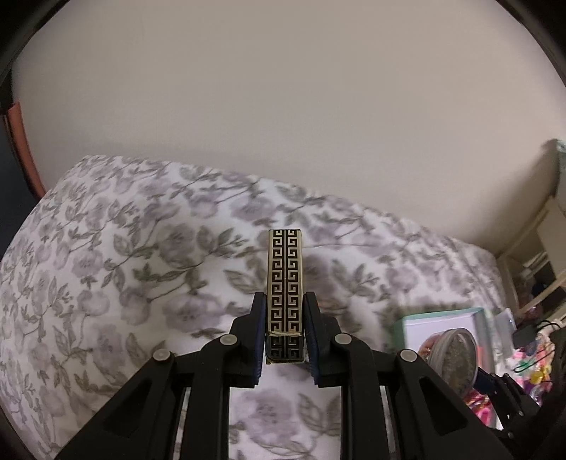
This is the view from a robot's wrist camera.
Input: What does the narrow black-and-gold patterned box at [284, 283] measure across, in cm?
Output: I'd say 1.9 centimetres.
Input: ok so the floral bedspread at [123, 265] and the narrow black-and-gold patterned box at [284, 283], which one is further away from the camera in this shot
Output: The floral bedspread is further.
